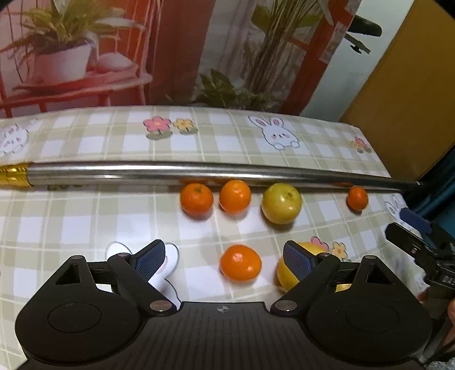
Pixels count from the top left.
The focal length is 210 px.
breadth of the loose orange @ <241, 262> = 3.7 centimetres.
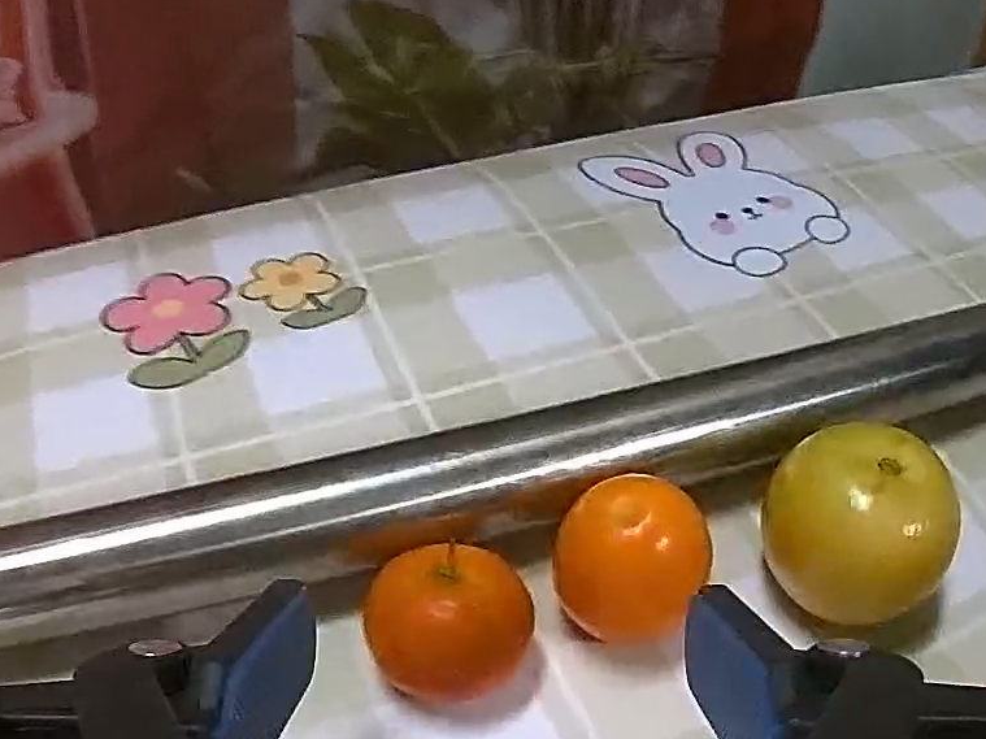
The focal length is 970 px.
breadth of the smaller orange @ <447, 618> = 3.4 centimetres.
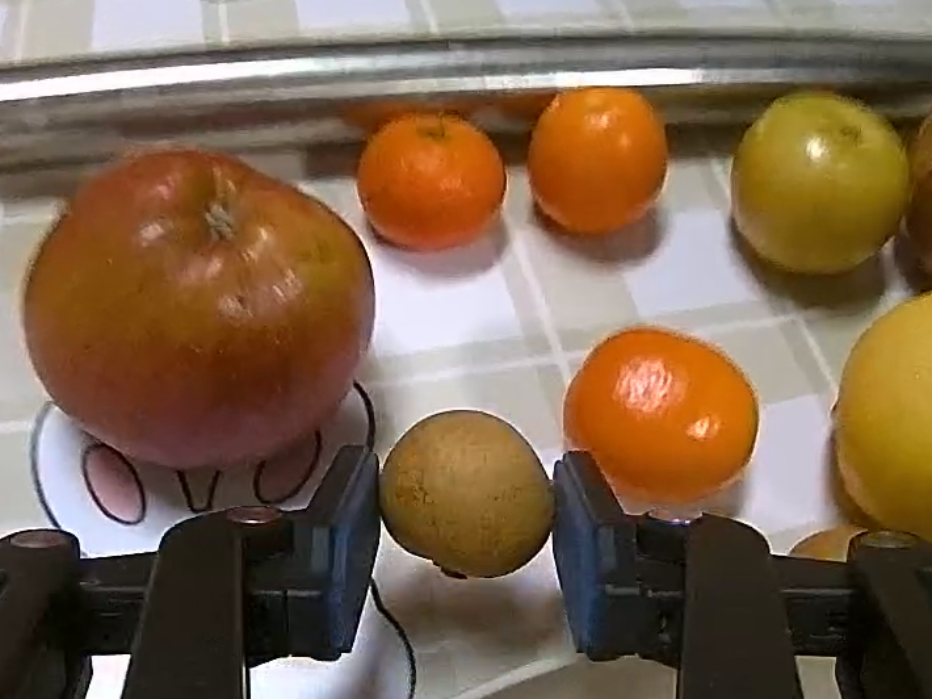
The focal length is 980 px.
breadth of the small brown fruit @ <465, 490> = 2.5 centimetres.
